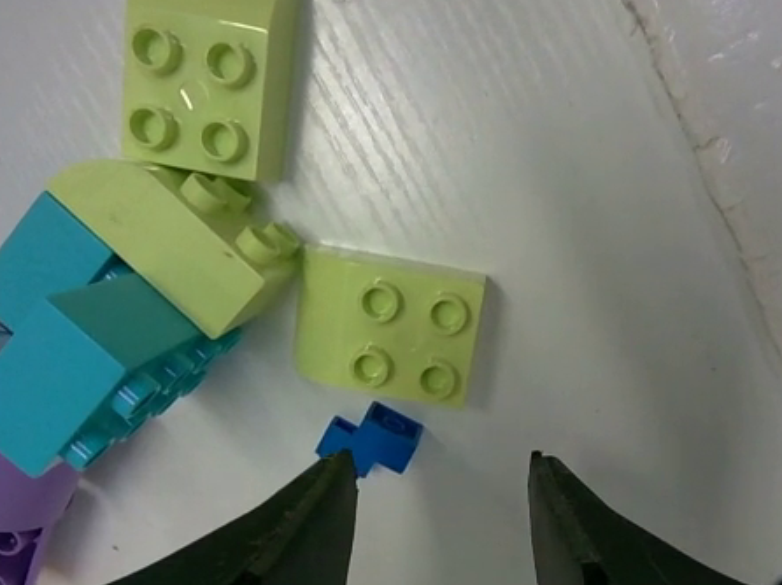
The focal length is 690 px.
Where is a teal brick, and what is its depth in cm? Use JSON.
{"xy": [100, 359], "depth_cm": 12.3}
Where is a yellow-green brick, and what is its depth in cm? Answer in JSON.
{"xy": [209, 32], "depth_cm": 14.6}
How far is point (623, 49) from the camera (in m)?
0.161
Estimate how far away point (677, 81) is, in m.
0.157
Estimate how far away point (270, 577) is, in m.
0.089
